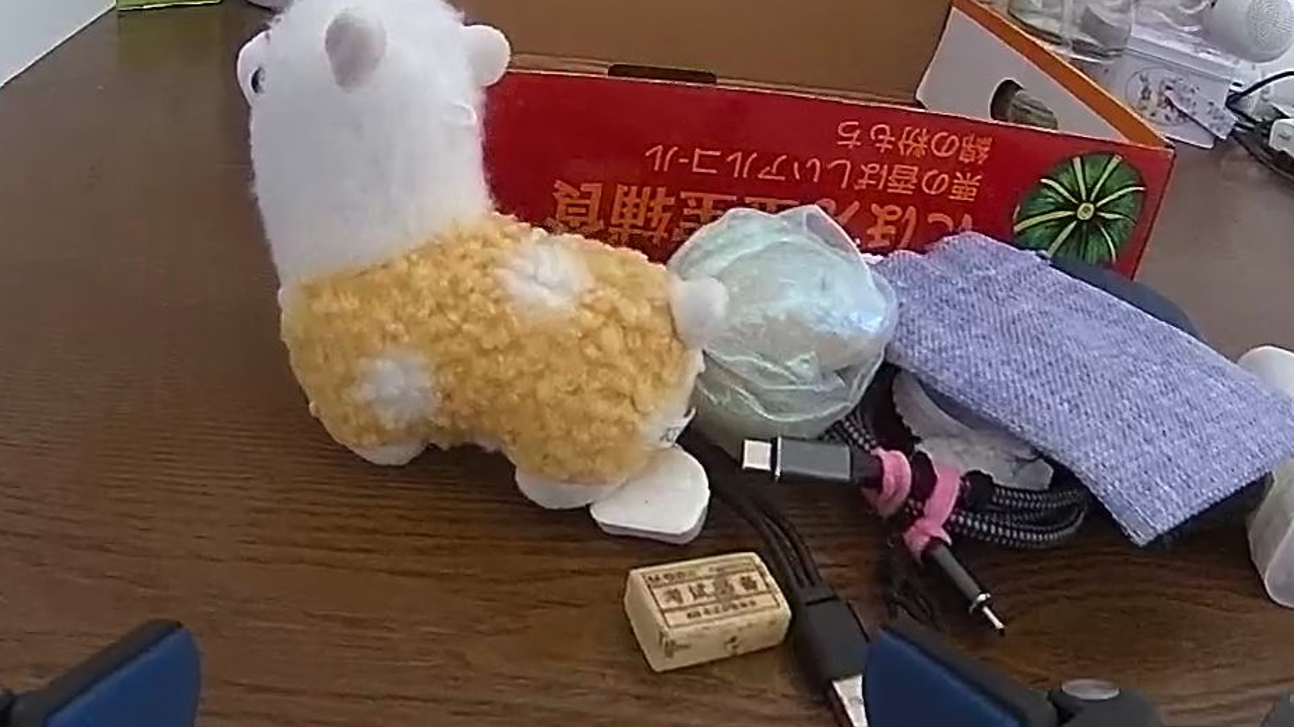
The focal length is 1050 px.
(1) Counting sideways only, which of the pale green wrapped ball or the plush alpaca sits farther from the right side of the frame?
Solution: The plush alpaca.
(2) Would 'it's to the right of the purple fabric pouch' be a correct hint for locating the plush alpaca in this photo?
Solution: No.
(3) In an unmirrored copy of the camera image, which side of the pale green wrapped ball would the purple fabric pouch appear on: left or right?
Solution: Right.
